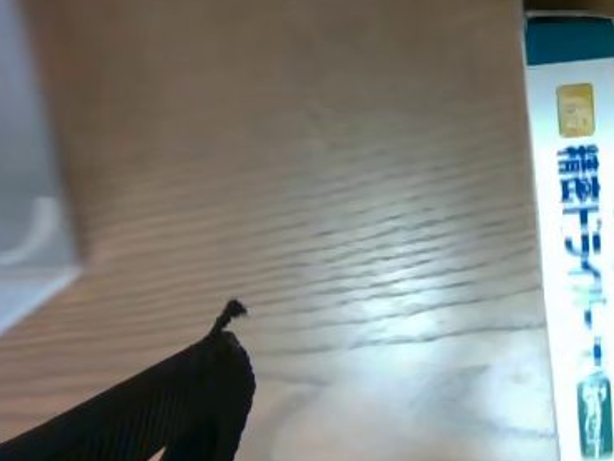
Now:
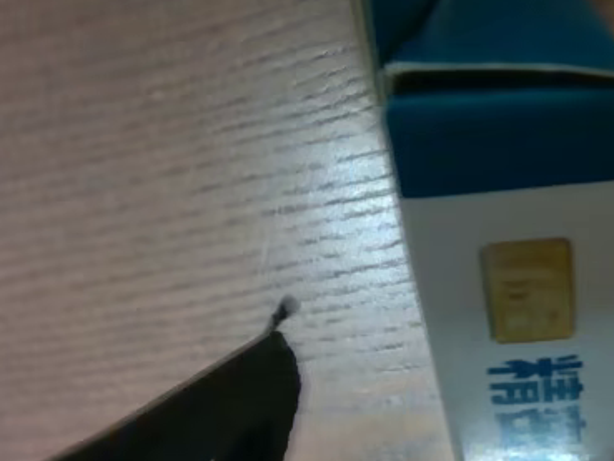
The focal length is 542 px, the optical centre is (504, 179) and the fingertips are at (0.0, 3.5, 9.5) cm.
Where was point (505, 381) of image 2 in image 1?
[565, 159]
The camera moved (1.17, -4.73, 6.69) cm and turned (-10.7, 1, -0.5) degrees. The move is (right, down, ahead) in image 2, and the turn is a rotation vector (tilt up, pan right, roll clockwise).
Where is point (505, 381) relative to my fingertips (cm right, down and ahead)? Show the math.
Same point in image 1: (565, 159)
Lens distortion: small
With the camera's turn undone = (565, 159) rotated by (10.7, -1, 0.5) degrees = (557, 56)
Shift in y = 56 − 381 = -325 px
Pixels from centre = 56 − 179 = -123 px
Depth = (focal length × move down − pixels from centre × move ahead) ÷ shift = (542 × (-4.73) − (-123) × 6.69) ÷ (-325) = (-2563.66 − (-822.87)) ÷ (-325) = -1740.79 ÷ (-325) = 5.4 cm
Right of the camera = (x − centre x) × depth ÷ focal length = (505 − 504) × 5.4 ÷ 542 = 0.0 cm
Down from the camera = (y − centre y) × depth ÷ focal length = (381 − 179) × 5.4 ÷ 542 = 2.0 cm
From the fingertips = (right, down, depth) − fingertips = (0.0, 2.0, 5.4) − (0.0, 3.5, 9.5) = (0.0, -1.5, -4.1) cm
Between the fingers? no
